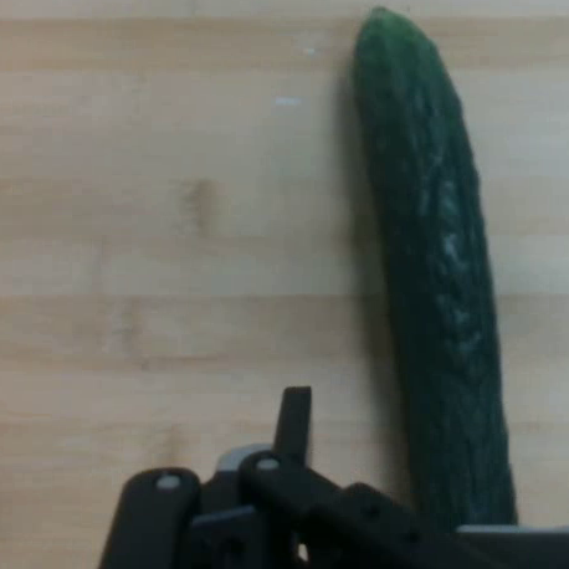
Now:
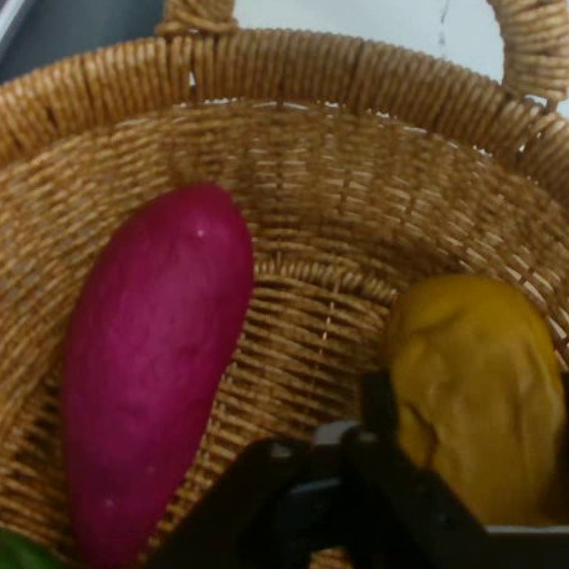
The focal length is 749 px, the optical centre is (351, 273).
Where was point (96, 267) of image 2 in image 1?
out of view
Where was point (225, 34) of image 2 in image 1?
out of view
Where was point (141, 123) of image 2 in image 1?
out of view
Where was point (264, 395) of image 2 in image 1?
out of view
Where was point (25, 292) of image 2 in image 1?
out of view
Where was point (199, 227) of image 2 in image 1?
out of view
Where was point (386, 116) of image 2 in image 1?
out of view
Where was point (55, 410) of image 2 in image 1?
out of view
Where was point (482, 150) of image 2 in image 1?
out of view
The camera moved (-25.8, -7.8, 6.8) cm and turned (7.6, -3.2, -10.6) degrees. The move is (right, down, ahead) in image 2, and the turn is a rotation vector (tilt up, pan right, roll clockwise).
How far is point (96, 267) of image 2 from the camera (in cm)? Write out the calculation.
Same point in image 1: out of view, so can't triangulate
Estimated depth ≈ 21.5 cm
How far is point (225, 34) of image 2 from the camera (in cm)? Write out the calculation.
Same point in image 1: out of view, so can't triangulate
Estimated depth ≈ 20.4 cm
